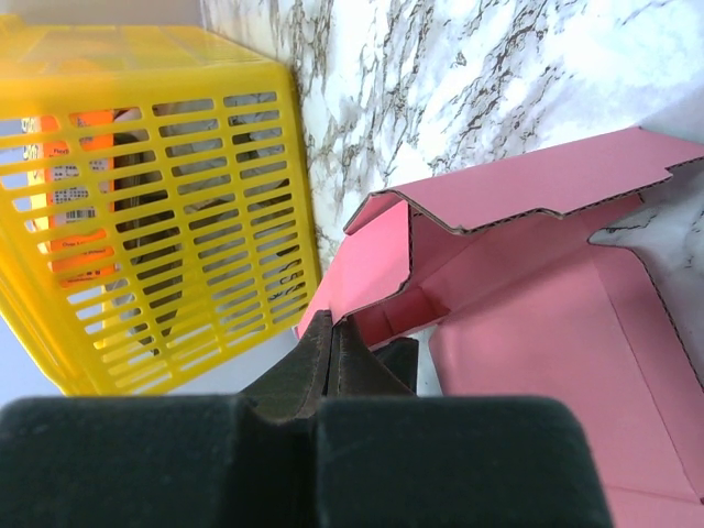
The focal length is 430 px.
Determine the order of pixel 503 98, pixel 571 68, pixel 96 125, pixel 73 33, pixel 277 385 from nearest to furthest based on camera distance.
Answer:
pixel 277 385
pixel 571 68
pixel 503 98
pixel 96 125
pixel 73 33

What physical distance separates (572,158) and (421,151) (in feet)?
0.386

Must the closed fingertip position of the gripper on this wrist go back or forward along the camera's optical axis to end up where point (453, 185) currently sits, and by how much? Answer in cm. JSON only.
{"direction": "back", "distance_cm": 5.3}

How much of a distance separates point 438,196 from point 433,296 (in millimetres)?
140

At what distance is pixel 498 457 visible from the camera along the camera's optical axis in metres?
0.031

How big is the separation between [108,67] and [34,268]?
146 mm

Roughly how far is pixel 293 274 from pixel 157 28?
0.352m

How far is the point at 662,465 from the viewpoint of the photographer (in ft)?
0.434

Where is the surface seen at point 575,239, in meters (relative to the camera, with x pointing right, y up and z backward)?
(0.073, 0.009, -0.143)

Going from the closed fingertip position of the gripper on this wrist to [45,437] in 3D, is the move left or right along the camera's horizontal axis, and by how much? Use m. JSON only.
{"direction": "left", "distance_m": 0.017}

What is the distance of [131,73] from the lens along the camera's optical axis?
0.282 metres

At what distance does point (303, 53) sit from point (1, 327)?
2.124ft

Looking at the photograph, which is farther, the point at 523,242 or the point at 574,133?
the point at 523,242

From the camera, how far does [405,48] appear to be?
200 millimetres

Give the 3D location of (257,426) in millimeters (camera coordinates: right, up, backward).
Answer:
(-9, -15, -40)

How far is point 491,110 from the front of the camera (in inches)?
6.41

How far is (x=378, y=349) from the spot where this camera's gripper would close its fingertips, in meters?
0.085

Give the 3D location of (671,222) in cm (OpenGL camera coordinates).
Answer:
(8.5, 1.2, -11.5)

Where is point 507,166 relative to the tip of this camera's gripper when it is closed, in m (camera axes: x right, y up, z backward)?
(0.042, 0.043, 0.048)

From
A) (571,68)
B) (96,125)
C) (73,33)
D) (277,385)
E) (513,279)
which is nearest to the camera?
(277,385)

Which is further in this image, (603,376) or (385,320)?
(385,320)

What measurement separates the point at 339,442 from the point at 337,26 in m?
0.269

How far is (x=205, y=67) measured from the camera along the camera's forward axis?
0.999 feet

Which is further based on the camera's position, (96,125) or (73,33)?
(73,33)

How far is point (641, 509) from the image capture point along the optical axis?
0.143 metres

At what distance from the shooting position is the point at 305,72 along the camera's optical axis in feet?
1.048

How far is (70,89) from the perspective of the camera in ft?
0.855
